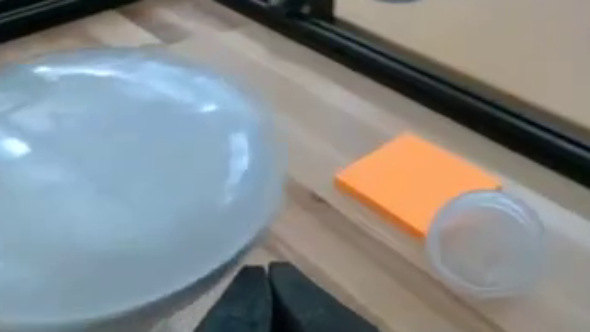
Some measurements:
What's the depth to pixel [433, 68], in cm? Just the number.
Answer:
51.7
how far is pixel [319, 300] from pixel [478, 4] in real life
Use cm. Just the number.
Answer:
61.6
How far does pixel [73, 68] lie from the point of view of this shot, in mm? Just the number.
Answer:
146
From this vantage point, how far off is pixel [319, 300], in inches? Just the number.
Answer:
3.4
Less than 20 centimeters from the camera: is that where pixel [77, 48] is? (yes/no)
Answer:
no
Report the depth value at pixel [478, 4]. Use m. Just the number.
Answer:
0.638
